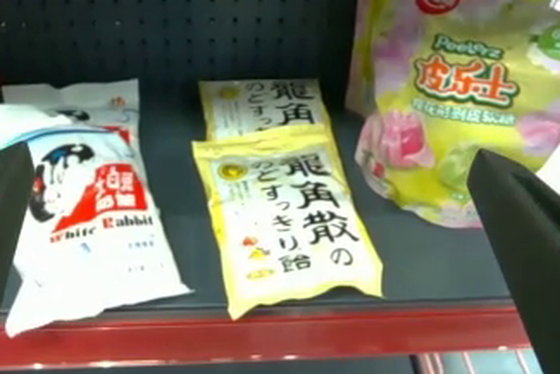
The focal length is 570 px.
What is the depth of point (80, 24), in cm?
54.2
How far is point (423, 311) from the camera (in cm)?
42.4
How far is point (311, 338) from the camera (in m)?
0.421
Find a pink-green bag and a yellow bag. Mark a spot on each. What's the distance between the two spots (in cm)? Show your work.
Pink-green bag: pixel (464, 78), depth ≈ 41.2 cm
Yellow bag: pixel (283, 224), depth ≈ 44.7 cm
Gap in the image plane ≈ 16.8 cm
Depth gap = 44.7 - 41.2 = 3.5 cm
Total distance = sqrt(gap in the image plane^2 + depth gap^2) = sqrt(16.8^2 + 3.5^2) = 17.2 cm
